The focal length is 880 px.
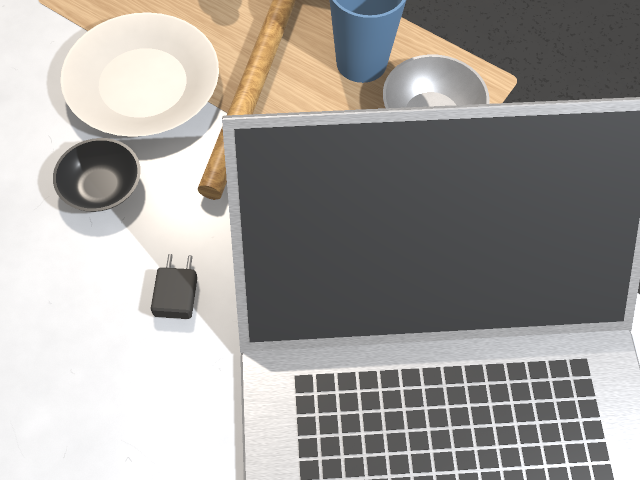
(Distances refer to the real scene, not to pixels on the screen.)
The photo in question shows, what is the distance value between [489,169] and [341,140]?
12.6 cm

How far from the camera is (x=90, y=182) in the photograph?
2.904 feet

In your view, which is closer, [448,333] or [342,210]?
[342,210]

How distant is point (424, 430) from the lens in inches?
29.99

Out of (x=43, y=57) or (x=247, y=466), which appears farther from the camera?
(x=43, y=57)

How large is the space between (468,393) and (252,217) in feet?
0.807

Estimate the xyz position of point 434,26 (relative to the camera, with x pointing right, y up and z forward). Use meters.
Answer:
(0.269, 0.501, 2.077)

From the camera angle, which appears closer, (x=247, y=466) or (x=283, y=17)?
(x=247, y=466)

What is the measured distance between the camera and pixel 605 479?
0.743m

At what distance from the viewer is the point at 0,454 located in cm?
75.8

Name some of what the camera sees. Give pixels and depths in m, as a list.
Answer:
- plug [174,291]: 0.813 m
- bowl [96,174]: 0.890 m

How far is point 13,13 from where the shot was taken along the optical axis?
995mm

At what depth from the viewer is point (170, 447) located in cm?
76.3

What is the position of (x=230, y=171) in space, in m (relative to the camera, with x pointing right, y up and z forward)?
(-0.072, 0.055, 0.714)

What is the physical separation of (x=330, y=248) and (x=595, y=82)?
1444 millimetres

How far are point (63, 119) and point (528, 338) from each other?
52.1cm

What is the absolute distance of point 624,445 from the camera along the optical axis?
2.488ft

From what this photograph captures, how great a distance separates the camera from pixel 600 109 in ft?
2.331
